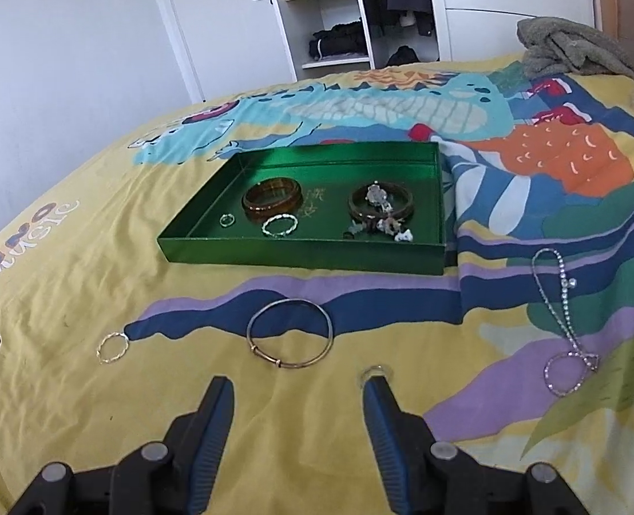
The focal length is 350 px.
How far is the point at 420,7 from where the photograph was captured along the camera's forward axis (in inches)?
46.79

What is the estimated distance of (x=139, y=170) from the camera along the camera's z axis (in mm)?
673

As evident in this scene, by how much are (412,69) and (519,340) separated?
3.368 ft

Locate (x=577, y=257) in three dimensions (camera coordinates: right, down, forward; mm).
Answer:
(234, -7, 253)

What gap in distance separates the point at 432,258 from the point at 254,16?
2330mm

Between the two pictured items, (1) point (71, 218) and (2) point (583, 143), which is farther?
(1) point (71, 218)

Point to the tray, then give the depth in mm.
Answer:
(304, 252), 321 mm

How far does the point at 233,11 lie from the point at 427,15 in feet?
4.341

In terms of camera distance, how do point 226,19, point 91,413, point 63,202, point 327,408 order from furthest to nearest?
point 226,19
point 63,202
point 91,413
point 327,408

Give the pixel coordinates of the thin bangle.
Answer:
(291, 332)

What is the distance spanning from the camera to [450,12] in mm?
1141

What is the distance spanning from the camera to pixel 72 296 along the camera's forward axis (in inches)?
14.98

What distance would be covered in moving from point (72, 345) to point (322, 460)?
0.997 ft

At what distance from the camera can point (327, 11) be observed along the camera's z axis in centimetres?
172.5

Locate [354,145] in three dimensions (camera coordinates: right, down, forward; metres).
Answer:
(0.052, -0.155, 0.469)

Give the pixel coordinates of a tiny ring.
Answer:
(376,372)

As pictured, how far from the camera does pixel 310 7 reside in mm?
1603

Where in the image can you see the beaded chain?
[562,318]

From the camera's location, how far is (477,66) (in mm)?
957

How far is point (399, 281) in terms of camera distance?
29.6 centimetres

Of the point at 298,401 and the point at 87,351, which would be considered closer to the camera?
the point at 298,401
